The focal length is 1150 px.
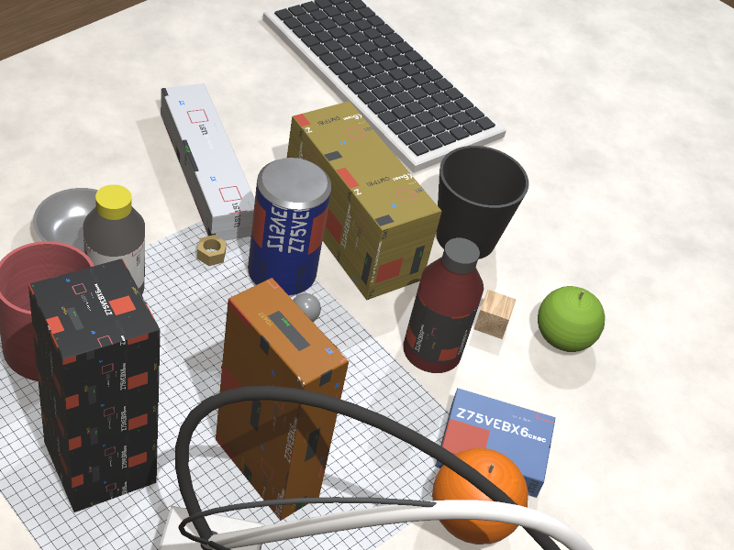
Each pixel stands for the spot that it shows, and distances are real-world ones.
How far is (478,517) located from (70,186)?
62.1 centimetres

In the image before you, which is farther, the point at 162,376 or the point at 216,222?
the point at 216,222

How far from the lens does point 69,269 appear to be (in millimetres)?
983

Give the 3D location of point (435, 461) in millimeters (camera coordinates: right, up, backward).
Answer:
(58, -159, -978)

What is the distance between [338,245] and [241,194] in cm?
10.5

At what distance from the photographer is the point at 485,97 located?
1334mm

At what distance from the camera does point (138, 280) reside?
1.03 metres

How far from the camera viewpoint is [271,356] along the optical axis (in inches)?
31.88

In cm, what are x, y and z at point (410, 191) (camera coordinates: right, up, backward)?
(4.0, 7.8, -106.2)

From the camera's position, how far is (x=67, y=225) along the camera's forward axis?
109.5 centimetres

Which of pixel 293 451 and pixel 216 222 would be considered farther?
pixel 216 222

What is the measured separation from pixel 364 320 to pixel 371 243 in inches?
3.02

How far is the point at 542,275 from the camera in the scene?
1150 millimetres

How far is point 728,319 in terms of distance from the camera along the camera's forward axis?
1.15 m

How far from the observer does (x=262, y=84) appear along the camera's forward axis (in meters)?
1.29

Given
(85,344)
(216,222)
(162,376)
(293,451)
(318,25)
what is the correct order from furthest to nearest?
1. (318,25)
2. (216,222)
3. (162,376)
4. (293,451)
5. (85,344)

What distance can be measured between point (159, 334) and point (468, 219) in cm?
40.4

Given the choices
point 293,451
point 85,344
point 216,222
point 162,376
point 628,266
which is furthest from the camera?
point 628,266

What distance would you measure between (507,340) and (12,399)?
0.45 m

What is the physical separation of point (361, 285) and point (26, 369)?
316mm

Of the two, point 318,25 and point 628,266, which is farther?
point 318,25

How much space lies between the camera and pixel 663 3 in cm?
153.2

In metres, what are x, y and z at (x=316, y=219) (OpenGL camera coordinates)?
(-0.044, 0.049, -1.014)
